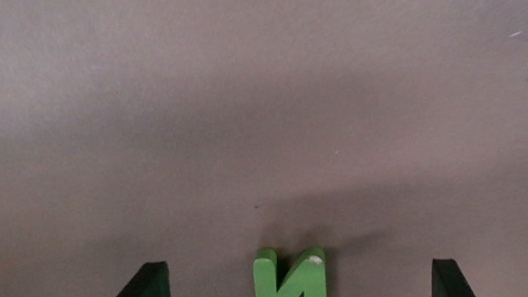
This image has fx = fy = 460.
Prompt: As seen by the hand camera, should the hand move up or down to line up on the green N-shaped letter at (306, 279)?
(A) down
(B) up
Response: A

Prompt: Would the hand remain short of the green N-shaped letter at (306, 279) following a 1 cm forward move along its axis?
(A) No
(B) Yes
Response: B

